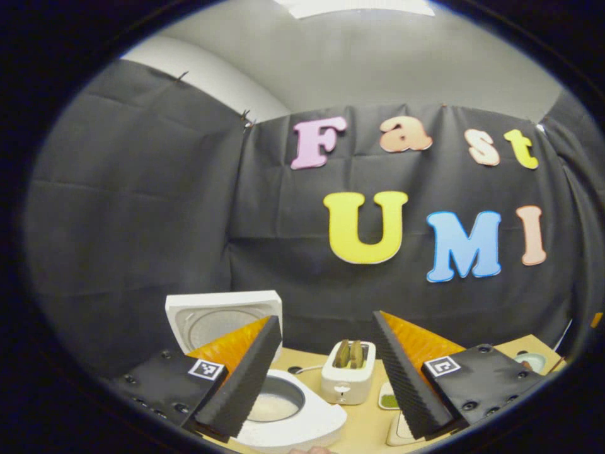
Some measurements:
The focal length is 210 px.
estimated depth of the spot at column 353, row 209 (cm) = 82
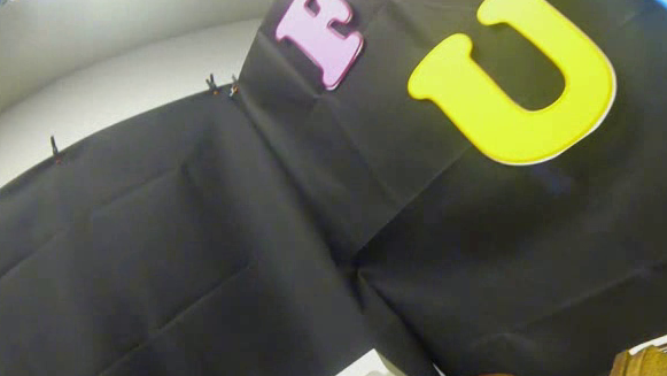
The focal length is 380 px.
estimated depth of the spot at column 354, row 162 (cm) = 78
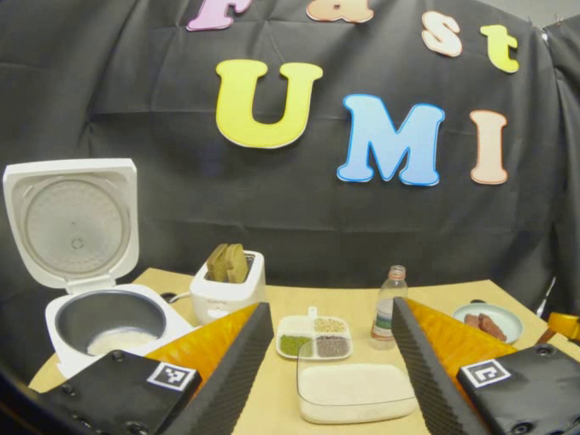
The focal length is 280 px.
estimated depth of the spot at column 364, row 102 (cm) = 78
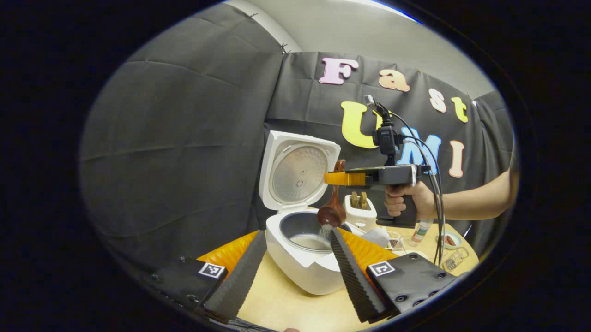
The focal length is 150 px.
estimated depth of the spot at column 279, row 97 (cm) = 97
